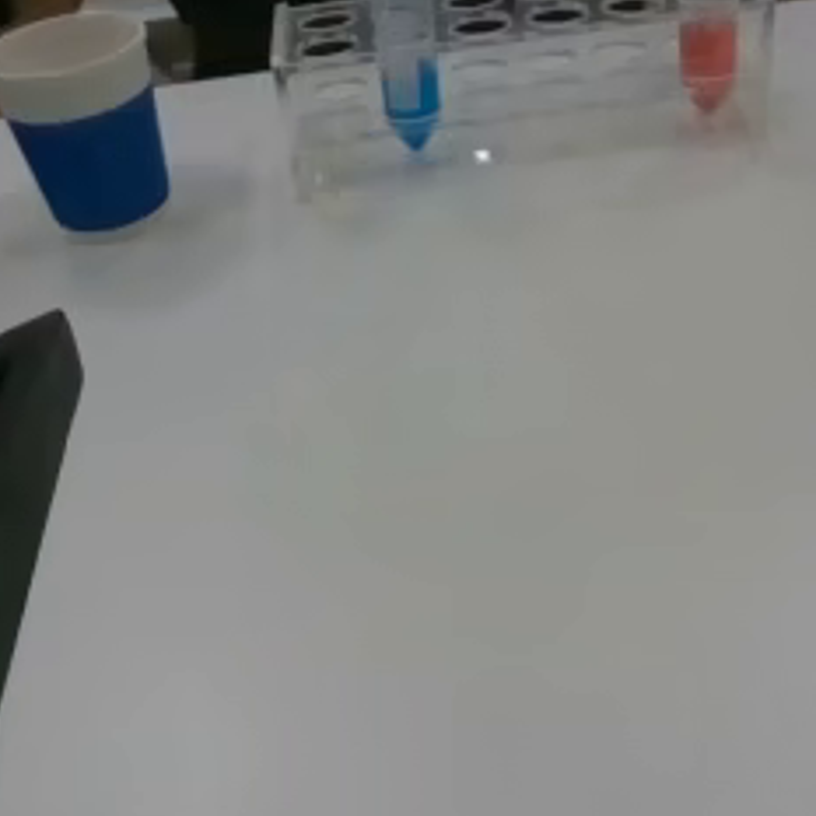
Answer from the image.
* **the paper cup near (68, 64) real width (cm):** 6
